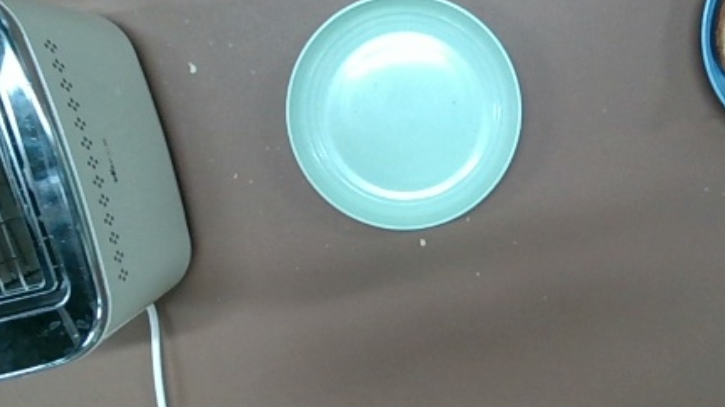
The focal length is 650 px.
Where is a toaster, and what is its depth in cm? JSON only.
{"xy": [22, 98], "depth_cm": 39.2}
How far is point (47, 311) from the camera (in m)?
0.414
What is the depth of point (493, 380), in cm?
61.3
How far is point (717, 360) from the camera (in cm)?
60.9
